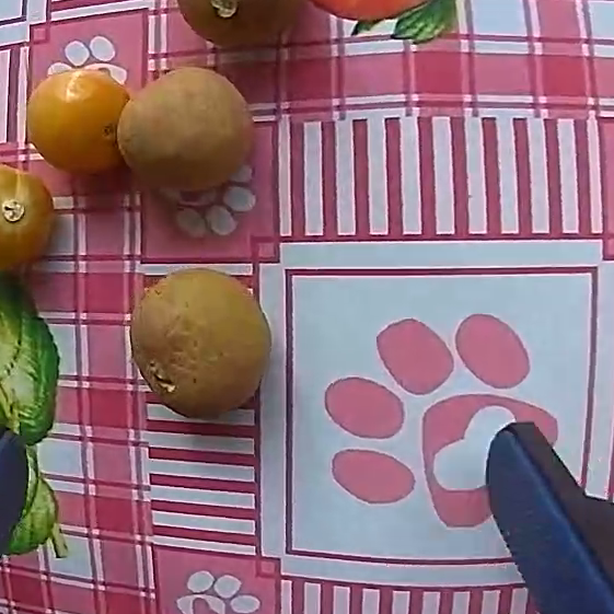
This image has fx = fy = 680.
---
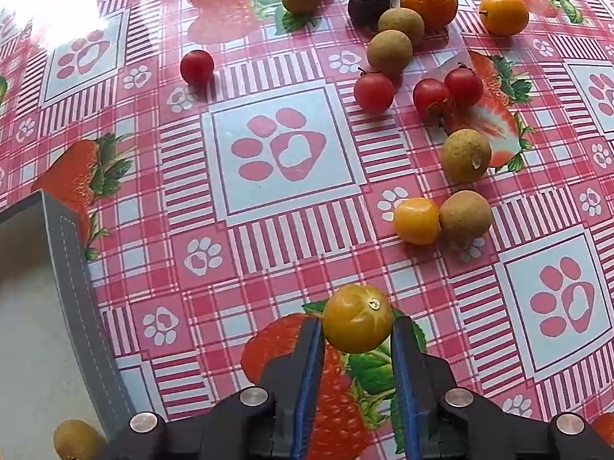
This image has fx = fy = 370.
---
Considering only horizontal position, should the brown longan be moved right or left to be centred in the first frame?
right
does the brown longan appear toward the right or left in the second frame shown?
right
